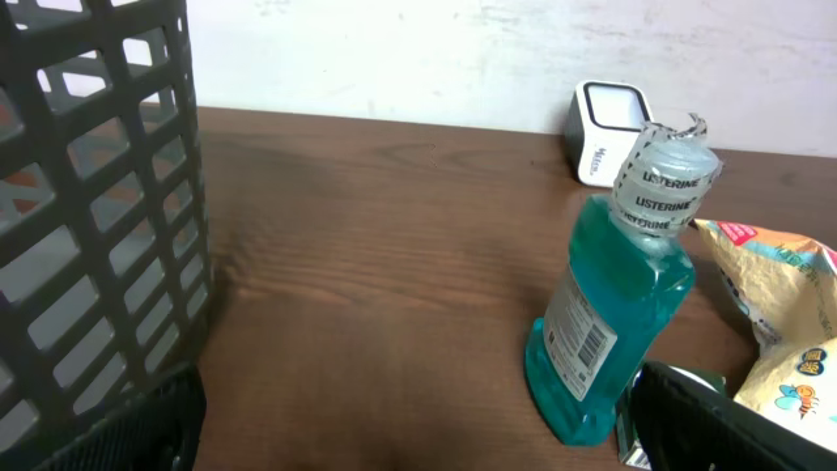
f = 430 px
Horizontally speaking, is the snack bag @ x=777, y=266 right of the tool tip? Yep.
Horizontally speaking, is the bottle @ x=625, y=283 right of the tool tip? Yep.
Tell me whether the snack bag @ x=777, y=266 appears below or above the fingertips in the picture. Above.
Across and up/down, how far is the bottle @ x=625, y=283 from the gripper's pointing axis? Right by 0.090 m / down by 0.028 m.
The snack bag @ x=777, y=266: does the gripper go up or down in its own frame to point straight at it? Down.
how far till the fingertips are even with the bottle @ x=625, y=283 0.087 m.
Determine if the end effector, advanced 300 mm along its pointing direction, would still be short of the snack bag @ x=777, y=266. Nope.
